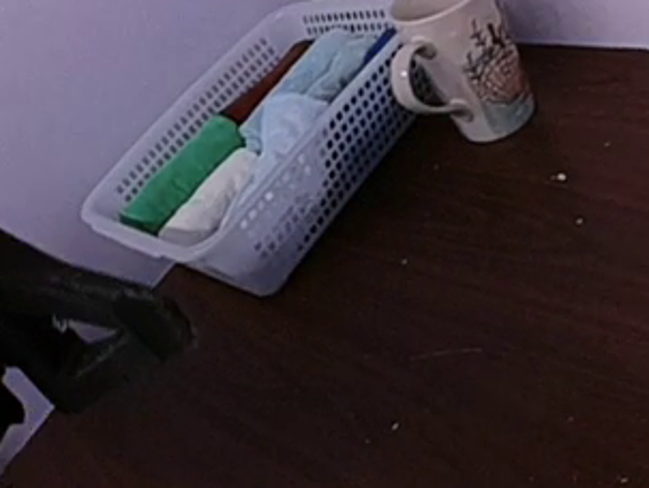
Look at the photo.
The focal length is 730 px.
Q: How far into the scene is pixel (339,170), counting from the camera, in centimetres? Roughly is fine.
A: Approximately 63 centimetres.
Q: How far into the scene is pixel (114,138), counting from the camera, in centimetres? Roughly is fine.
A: Approximately 75 centimetres.
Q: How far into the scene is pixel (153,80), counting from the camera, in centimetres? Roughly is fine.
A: Approximately 77 centimetres.
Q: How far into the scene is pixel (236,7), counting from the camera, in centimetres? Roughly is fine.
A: Approximately 82 centimetres.
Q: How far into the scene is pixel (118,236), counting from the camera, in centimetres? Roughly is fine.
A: Approximately 64 centimetres.
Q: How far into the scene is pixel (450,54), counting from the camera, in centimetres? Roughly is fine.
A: Approximately 56 centimetres.
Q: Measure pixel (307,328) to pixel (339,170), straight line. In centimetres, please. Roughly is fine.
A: Approximately 14 centimetres.
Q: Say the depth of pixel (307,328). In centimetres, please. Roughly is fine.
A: Approximately 59 centimetres.
